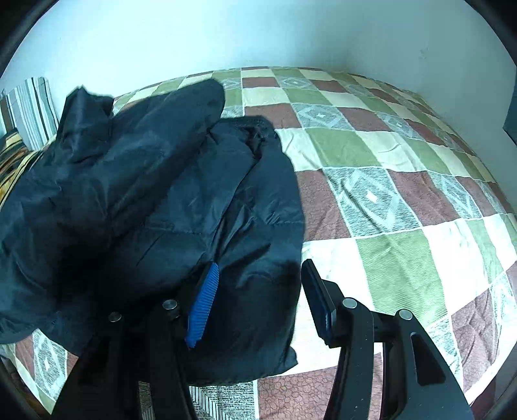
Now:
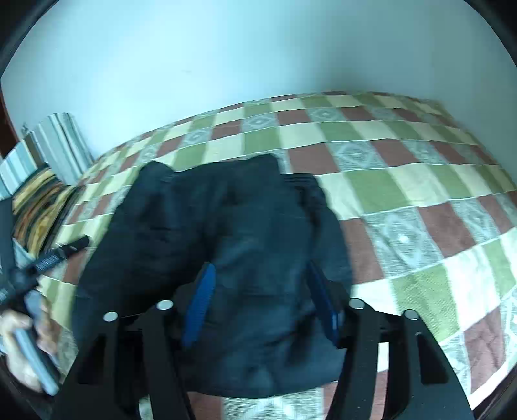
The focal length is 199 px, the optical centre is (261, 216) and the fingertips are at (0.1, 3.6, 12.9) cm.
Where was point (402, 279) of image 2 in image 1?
[372, 241]
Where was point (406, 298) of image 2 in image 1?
[378, 264]
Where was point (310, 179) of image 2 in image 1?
[261, 121]
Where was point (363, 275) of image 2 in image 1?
[322, 231]
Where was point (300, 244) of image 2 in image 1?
[234, 176]
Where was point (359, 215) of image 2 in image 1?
[319, 167]
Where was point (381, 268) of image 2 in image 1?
[345, 225]
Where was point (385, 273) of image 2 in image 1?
[351, 231]
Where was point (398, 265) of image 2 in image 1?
[367, 225]
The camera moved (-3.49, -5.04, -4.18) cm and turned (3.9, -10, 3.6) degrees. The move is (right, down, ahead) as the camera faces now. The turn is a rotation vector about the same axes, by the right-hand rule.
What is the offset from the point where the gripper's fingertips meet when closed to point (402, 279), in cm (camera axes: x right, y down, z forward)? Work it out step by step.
Same point in image 1: (372, 241)
Lens distortion: too large to triangulate
Estimated depth: about 19.1 cm
Right of the camera: about 17.4 cm
Down from the camera: about 7.9 cm
From the fingertips = (right, down, depth) - fingertips = (17.4, 7.9, 19.1) - (0.1, 3.6, 12.9) = (17.3, 4.3, 6.2) cm
Between the fingers? no
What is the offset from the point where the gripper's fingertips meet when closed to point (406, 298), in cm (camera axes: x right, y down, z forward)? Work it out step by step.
Same point in image 1: (378, 264)
Lens distortion: too large to triangulate
Estimated depth: about 17.4 cm
Right of the camera: about 17.3 cm
Down from the camera: about 9.7 cm
From the fingertips = (right, down, depth) - fingertips = (17.3, 9.7, 17.4) - (0.1, 3.6, 12.9) = (17.2, 6.1, 4.5) cm
Between the fingers? no
